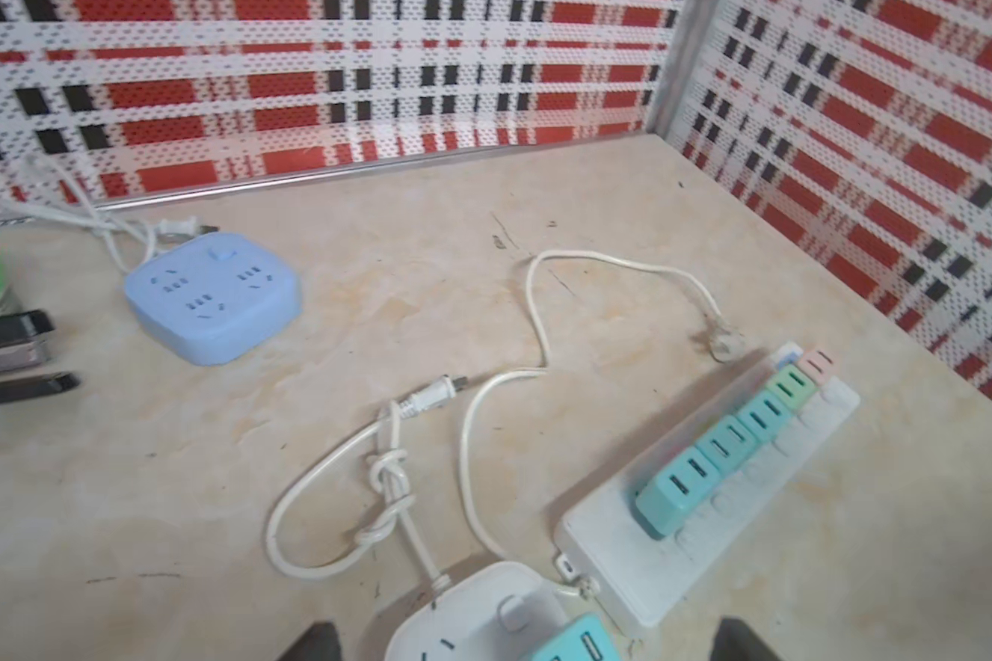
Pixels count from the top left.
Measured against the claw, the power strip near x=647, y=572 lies right.
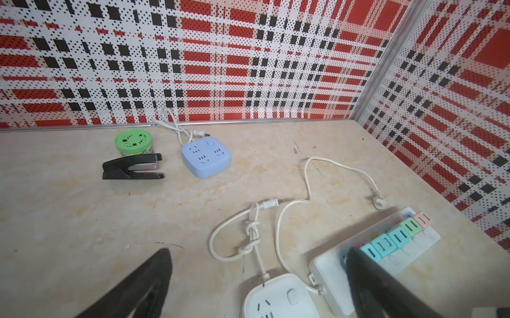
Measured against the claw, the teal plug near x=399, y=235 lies right.
